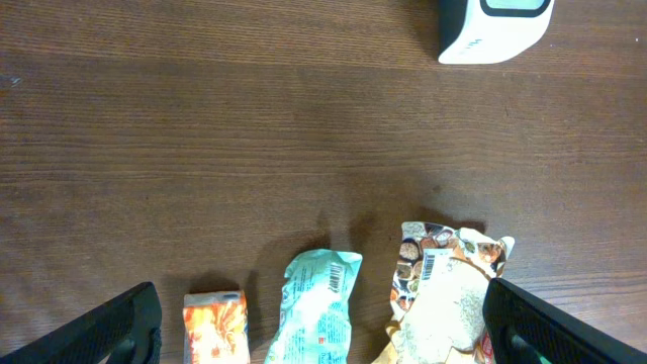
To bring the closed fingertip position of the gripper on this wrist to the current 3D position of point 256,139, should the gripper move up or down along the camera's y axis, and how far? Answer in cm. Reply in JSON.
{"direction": "up", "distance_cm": 7.4}

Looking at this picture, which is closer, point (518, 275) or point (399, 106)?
point (399, 106)

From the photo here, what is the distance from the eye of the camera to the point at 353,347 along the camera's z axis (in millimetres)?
337

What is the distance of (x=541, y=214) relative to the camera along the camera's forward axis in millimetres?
384

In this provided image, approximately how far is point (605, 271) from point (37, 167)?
2.031 ft

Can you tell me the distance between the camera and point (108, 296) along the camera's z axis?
0.282 meters

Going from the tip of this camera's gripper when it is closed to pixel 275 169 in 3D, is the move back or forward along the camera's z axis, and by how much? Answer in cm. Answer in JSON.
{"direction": "forward", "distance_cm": 21.5}

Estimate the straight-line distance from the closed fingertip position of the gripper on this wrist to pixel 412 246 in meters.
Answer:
0.211

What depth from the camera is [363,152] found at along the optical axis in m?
0.330

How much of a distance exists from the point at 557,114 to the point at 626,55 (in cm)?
12.7

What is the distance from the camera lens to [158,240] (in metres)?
0.289

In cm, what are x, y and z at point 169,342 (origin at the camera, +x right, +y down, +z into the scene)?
(-14.1, 14.5, 29.5)

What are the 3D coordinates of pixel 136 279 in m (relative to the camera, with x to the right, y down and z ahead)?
(-0.166, 0.085, 0.287)

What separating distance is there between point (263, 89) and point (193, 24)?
3.20 inches

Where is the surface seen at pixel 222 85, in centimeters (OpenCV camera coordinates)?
(-9.3, -8.8, 29.7)

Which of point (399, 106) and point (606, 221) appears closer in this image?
point (399, 106)

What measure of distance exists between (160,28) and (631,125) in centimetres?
54.8

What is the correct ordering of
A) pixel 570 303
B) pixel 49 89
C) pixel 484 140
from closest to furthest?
1. pixel 49 89
2. pixel 484 140
3. pixel 570 303

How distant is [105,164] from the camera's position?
278 millimetres

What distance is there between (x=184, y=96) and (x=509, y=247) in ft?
1.170

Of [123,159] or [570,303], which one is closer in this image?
[123,159]

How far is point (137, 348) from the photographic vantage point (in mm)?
84

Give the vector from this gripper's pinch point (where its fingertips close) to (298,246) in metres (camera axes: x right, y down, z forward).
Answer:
(-0.025, 0.028, 0.223)

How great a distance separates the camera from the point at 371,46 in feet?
1.072

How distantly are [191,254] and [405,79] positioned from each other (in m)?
0.269

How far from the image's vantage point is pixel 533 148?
1.237 ft

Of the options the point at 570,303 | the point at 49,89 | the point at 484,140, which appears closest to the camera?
the point at 49,89
